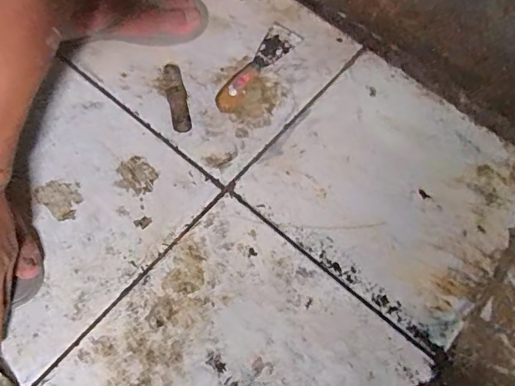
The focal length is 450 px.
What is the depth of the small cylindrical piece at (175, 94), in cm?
57.2
